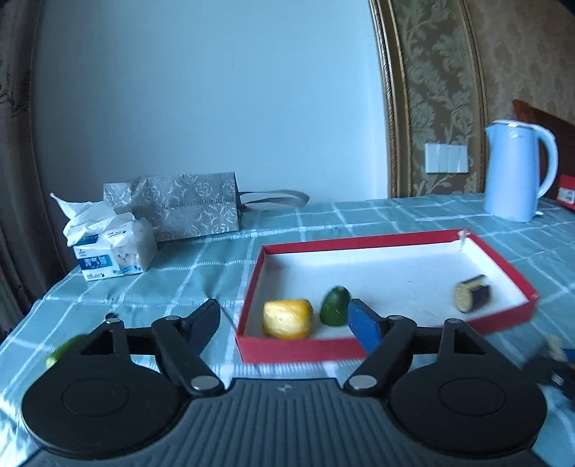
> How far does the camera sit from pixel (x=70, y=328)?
0.258 m
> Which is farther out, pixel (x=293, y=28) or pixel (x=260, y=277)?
pixel (x=293, y=28)
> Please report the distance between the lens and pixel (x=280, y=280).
0.347 m
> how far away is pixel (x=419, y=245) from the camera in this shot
0.359 m
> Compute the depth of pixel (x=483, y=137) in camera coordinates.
0.666 m
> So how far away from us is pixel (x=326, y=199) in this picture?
0.802 m
